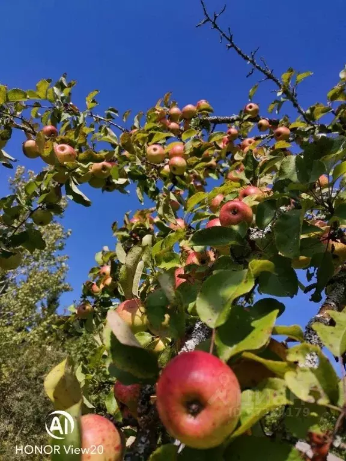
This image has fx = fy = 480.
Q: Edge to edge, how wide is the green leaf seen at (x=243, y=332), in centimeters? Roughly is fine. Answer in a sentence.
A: That'd be about 4 cm.
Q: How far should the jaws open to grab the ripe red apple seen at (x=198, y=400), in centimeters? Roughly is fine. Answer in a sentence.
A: That'd be about 7 cm.
